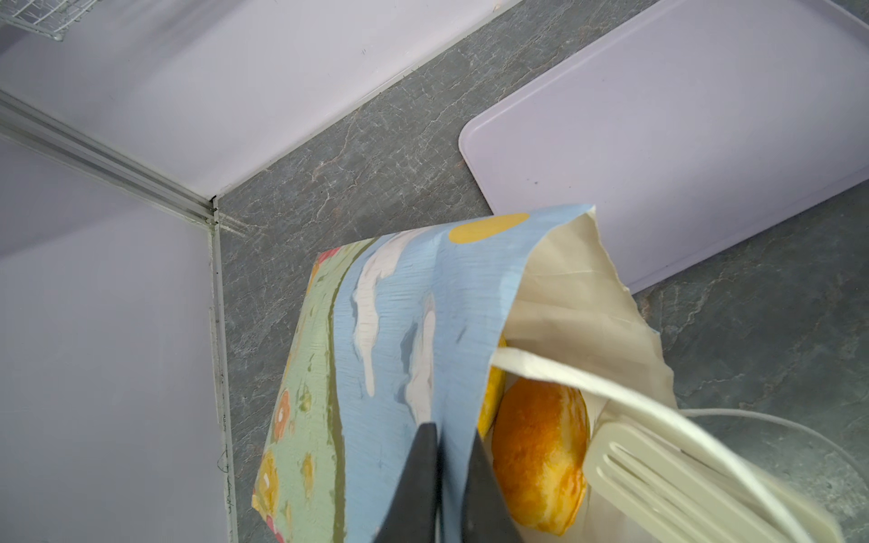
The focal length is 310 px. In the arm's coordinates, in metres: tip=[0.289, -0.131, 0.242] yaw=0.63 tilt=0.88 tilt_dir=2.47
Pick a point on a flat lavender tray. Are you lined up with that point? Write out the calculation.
Flat lavender tray: at (682, 140)
Where the gripper would land if lowered straight down: (510, 411)
Offset right in the picture: about 0.199 m
Offset up in the picture: about 0.241 m
Picture right, in the arm's axes = (cos(yaw), sin(yaw)) = (cos(0.63), sin(0.63)) = (0.808, 0.589)
Picture up, in the arm's axes = (-sin(yaw), cos(yaw)) = (-0.589, 0.808)
Move = offset right * picture right + offset up * picture up = 0.199 * (0.808, 0.589) + 0.241 * (-0.589, 0.808) = (0.019, 0.312) m
Target = tip + move = (0.289, -0.131) + (0.019, 0.312) = (0.308, 0.181) m
Distance to move = sqrt(0.019^2 + 0.312^2) = 0.313 m
Lined up (within 0.02 m)? 0.313 >= 0.02, so no
